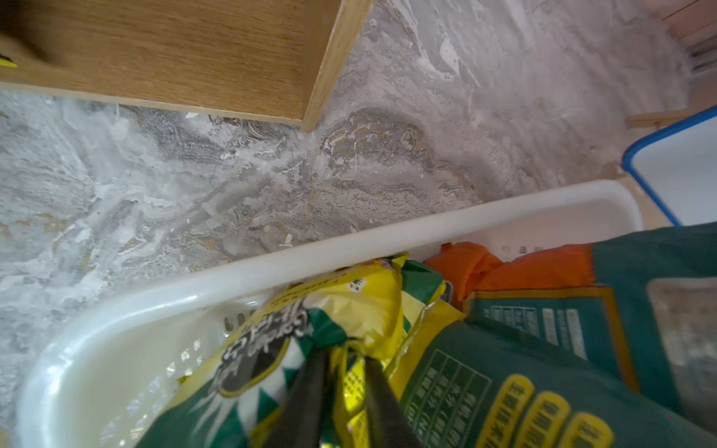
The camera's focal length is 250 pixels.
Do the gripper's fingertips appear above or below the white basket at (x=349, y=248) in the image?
The gripper's fingertips appear below the white basket at (x=349, y=248) in the image.
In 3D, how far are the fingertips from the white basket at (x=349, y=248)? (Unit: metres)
Around 0.048 metres to the white basket at (x=349, y=248).
